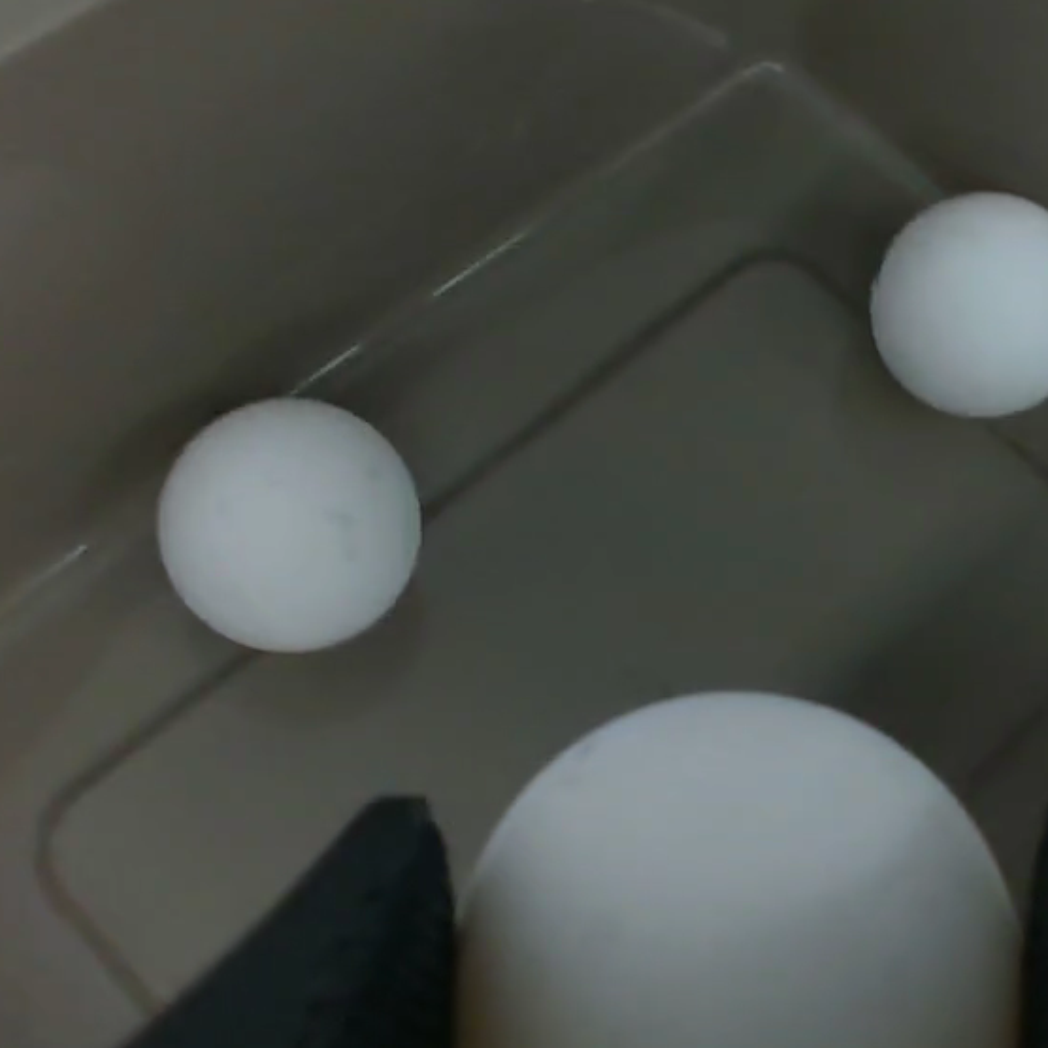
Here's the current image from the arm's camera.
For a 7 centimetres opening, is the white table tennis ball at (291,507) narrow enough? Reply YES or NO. YES
